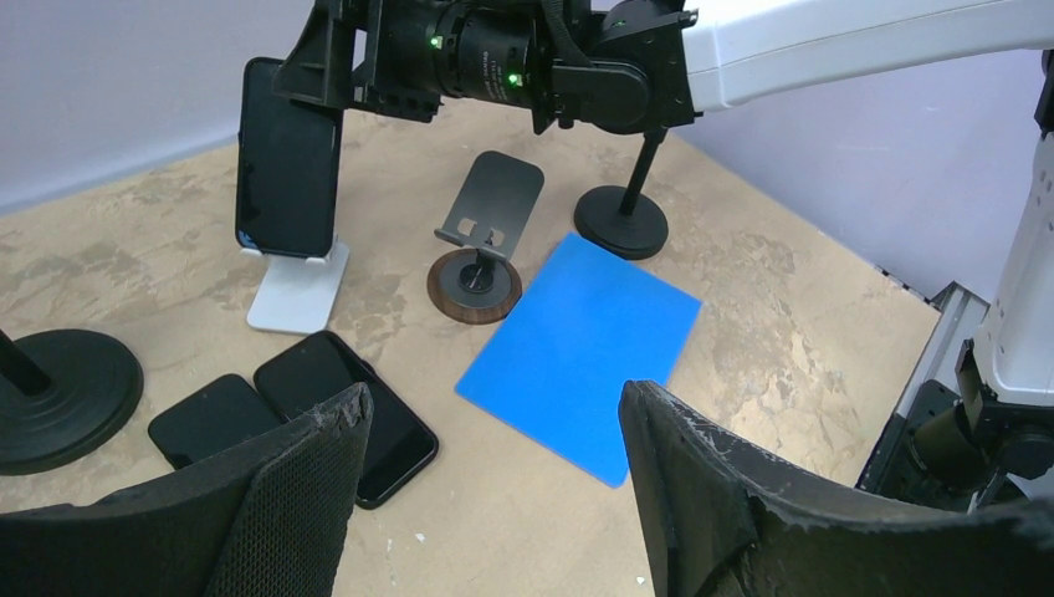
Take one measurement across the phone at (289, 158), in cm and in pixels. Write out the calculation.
Real span ≈ 7.6 cm
Edges: (238, 154), (338, 162)
Apparent span = √((338 − 238)² + (162 − 154)²) = 100 px
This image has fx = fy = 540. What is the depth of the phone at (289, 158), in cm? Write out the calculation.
Distance from the camera = focal length × real span / apparent span = 540 × 7.6 / 100 = 41.0 cm
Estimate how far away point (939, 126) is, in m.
0.608
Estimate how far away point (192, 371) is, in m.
0.423
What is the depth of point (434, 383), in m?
0.459
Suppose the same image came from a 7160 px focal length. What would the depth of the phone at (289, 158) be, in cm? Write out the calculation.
Distance from the camera = focal length × real span / apparent span = 7160 × 7.6 / 100 = 544.2 cm
